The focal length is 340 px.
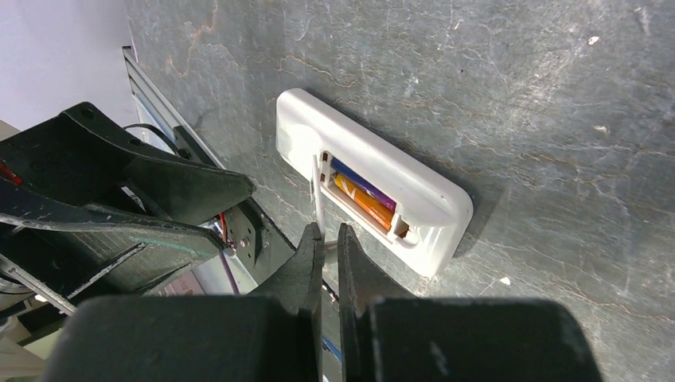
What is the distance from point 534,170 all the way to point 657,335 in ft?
0.215

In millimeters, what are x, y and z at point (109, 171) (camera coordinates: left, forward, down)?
(144, 217, -13)

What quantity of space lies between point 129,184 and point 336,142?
143 millimetres

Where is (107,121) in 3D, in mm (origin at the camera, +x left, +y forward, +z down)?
(147, 219, -45)

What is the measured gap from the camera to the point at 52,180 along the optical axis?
7.52 inches

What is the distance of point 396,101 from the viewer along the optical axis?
0.531 feet

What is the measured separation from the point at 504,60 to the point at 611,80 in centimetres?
3.2

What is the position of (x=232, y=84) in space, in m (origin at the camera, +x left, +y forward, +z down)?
(0.086, 0.285, -0.089)

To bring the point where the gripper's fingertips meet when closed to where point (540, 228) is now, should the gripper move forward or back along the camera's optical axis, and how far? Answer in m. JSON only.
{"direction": "back", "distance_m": 0.020}

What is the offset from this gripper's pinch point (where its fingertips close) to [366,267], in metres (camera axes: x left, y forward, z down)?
(-0.010, -0.054, 0.004)

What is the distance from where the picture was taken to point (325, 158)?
0.183 meters

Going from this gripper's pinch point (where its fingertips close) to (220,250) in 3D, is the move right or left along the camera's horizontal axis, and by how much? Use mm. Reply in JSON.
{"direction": "left", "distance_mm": 55}

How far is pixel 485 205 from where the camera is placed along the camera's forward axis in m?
0.145

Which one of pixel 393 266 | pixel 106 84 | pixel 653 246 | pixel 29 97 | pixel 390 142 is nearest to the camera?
pixel 653 246

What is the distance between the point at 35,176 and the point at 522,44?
9.45 inches

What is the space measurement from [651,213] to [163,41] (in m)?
0.435

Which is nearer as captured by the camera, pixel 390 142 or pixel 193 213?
pixel 390 142

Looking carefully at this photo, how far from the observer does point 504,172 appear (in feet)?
0.438

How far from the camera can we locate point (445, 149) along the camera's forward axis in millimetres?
151

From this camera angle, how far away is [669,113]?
0.093 meters

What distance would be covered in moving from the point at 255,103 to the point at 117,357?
255 mm

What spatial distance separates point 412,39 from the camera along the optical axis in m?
0.144

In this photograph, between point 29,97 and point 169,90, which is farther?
point 29,97

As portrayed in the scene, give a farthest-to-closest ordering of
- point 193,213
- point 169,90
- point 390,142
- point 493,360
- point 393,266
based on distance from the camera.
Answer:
point 169,90, point 193,213, point 393,266, point 390,142, point 493,360

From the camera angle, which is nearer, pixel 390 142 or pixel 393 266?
pixel 390 142

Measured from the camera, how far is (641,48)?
92 mm

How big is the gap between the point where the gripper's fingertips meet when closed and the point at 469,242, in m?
0.063
